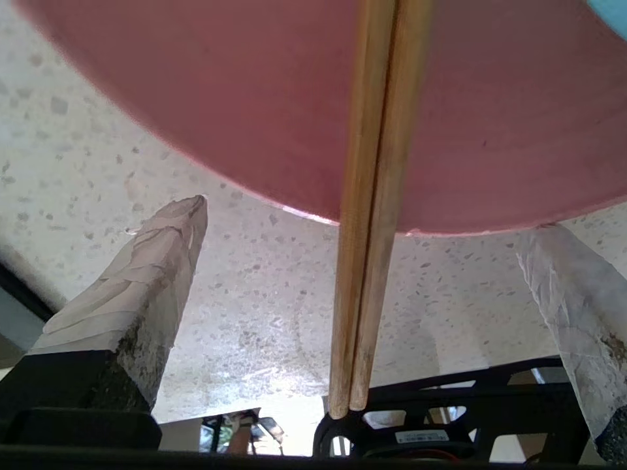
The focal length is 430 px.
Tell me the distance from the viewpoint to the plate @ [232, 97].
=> 105 millimetres
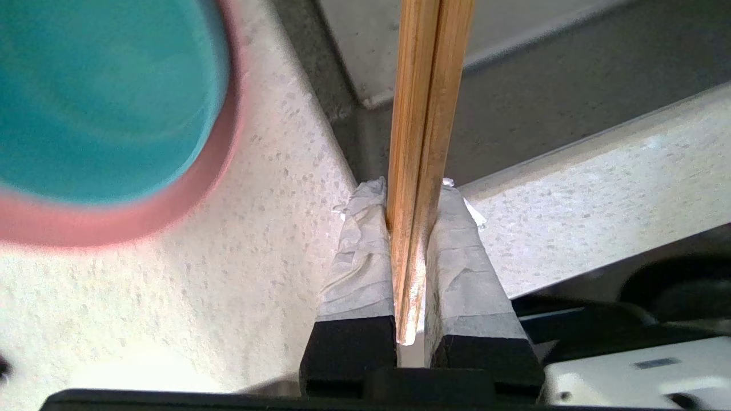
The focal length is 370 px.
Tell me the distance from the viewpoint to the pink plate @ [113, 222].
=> 202 millimetres
